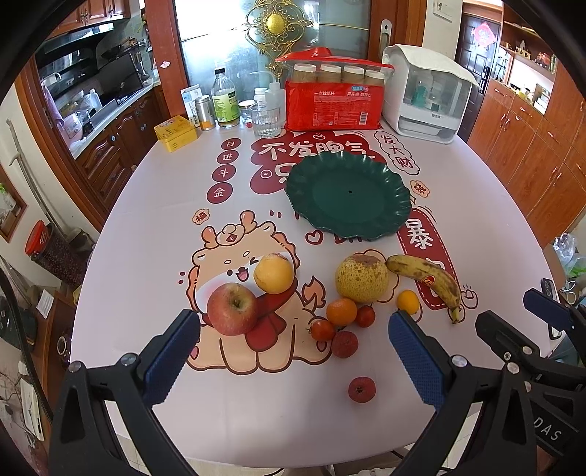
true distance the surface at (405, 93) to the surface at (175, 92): 71 cm
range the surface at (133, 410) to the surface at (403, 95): 72 cm
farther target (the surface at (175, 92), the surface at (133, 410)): the surface at (175, 92)
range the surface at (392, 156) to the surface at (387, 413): 55 cm
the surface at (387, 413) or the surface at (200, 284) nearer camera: the surface at (387, 413)
